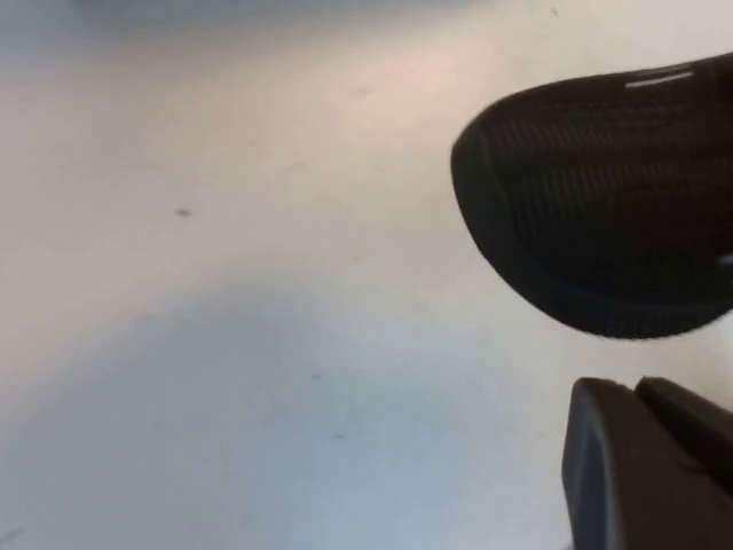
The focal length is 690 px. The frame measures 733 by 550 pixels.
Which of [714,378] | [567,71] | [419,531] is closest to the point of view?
[419,531]

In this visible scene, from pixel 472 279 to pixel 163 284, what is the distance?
0.177m

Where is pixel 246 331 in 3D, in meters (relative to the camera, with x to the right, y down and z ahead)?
(-0.049, 0.017, 0.295)

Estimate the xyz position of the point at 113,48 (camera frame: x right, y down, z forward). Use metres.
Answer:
(-0.097, -0.095, 0.275)

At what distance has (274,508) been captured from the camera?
294 millimetres

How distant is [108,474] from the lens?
254mm

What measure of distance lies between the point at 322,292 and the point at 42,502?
0.141 m

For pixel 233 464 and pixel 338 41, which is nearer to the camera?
pixel 233 464

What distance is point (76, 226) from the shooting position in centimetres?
25.8

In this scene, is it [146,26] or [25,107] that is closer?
[25,107]

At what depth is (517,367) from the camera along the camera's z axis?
0.400 metres

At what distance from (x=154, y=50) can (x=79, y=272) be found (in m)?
0.097

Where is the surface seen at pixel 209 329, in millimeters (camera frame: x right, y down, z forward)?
(-63, 16, 284)

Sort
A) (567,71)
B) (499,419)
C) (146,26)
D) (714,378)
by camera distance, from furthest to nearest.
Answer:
(714,378)
(567,71)
(499,419)
(146,26)

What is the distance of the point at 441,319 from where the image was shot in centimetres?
36.6

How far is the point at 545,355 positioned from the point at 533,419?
0.040m

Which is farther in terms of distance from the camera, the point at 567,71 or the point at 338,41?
the point at 567,71

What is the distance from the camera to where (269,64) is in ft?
1.040

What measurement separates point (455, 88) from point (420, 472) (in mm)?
209

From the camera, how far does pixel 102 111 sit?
0.269 m

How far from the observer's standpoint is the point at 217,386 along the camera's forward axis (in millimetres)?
284

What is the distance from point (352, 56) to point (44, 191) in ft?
0.544

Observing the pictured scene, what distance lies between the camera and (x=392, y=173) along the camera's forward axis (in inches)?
13.97
